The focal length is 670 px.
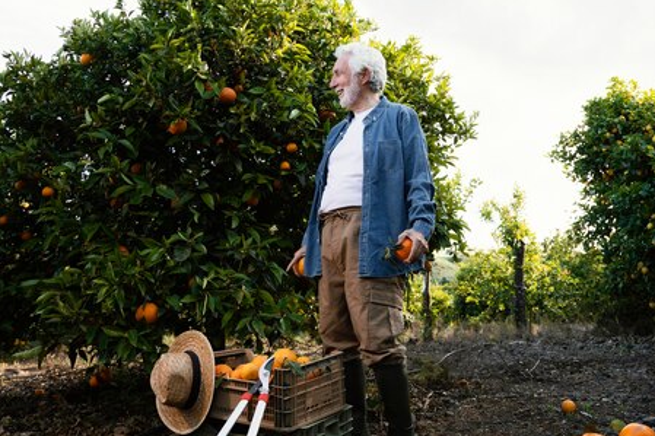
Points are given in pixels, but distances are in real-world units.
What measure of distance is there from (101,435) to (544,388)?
12.7 feet

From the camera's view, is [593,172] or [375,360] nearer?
[375,360]

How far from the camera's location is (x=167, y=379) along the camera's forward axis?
313cm

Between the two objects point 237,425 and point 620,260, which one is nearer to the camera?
point 237,425

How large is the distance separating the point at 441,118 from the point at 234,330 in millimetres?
2650

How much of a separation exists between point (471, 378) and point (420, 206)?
146 inches

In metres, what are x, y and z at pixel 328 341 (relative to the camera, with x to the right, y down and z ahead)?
(0.01, 0.69, 3.71)

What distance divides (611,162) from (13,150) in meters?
10.2

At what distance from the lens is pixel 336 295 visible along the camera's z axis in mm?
3625

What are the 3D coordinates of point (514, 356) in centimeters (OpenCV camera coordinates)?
(231, 171, 819)

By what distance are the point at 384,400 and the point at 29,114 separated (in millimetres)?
3539

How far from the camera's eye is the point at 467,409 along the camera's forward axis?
510cm

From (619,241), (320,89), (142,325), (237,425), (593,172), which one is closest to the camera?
(237,425)

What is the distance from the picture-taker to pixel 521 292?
15849mm

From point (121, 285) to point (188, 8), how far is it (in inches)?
79.3

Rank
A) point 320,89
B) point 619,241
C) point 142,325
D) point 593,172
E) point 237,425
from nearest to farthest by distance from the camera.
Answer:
point 237,425 < point 142,325 < point 320,89 < point 619,241 < point 593,172

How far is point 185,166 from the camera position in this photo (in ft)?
15.3

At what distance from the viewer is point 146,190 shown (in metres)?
4.25

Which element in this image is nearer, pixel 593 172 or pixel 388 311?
pixel 388 311

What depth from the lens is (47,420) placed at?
4.89m

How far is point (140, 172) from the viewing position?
14.9 feet

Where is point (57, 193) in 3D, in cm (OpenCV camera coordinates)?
(-185, -17, 463)

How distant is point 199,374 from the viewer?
3190mm
